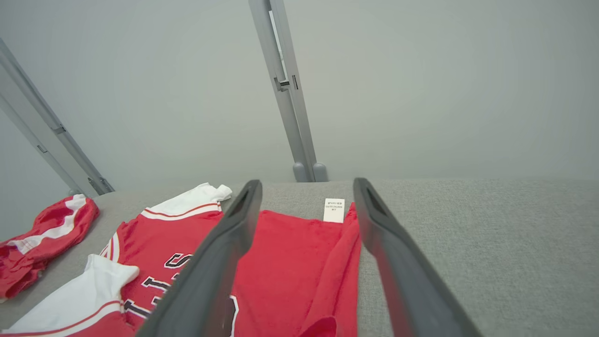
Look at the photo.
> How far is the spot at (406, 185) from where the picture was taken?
The spot at (406, 185) sits about 0.358 metres away.
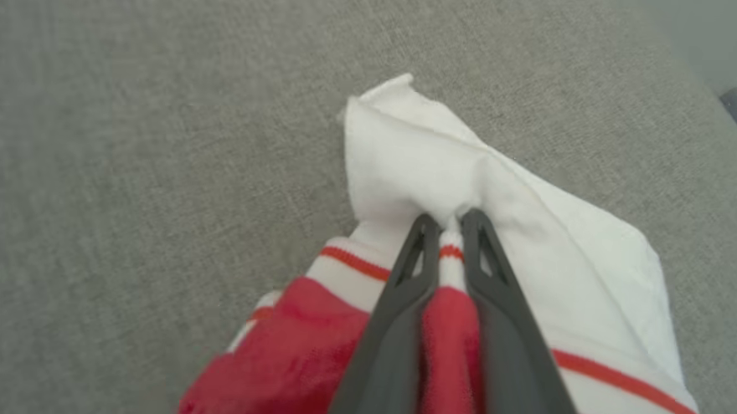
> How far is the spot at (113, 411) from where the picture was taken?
The spot at (113, 411) sits about 0.108 metres away.
